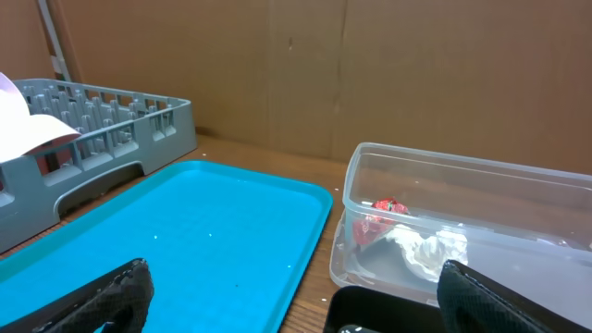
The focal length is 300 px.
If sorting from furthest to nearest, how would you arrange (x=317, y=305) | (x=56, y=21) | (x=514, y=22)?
(x=56, y=21), (x=514, y=22), (x=317, y=305)

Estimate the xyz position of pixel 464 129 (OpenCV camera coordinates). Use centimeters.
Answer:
(30.7, -6.5, 53.3)

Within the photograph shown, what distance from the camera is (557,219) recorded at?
1.271 feet

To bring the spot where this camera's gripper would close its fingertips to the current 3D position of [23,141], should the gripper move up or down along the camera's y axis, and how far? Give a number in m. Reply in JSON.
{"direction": "up", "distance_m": 0.065}

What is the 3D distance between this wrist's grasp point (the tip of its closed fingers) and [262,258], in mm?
280

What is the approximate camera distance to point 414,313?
0.27 metres

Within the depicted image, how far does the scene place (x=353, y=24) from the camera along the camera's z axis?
1.738 feet

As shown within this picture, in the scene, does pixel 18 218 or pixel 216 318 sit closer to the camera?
pixel 216 318

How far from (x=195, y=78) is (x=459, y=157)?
56.6 cm

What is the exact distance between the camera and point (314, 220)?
1.431 ft

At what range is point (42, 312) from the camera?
6.1 cm

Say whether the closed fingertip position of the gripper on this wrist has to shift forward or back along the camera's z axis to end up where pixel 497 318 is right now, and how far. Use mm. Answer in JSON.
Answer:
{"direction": "back", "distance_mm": 27}

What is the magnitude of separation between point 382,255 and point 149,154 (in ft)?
1.45

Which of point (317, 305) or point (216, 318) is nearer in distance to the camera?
point (216, 318)

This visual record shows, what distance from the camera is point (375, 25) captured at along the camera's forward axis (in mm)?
519

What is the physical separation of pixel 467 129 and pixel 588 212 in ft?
0.70

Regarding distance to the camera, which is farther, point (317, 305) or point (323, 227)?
point (323, 227)

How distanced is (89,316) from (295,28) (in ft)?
1.91

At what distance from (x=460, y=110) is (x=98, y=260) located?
1.923 ft

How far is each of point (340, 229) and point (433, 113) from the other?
11.75 inches

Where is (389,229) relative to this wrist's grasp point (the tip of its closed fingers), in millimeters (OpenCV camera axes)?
(95, 29, 200)

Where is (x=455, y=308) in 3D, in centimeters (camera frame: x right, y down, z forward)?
(4.6, 4.1, 8.5)

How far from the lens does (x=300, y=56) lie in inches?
23.02

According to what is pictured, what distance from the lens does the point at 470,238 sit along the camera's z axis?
26.7 centimetres

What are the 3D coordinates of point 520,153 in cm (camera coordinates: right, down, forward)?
(39.4, -2.1, 51.6)

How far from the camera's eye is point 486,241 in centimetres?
26.3

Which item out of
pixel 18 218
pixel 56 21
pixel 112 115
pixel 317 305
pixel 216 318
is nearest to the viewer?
pixel 216 318
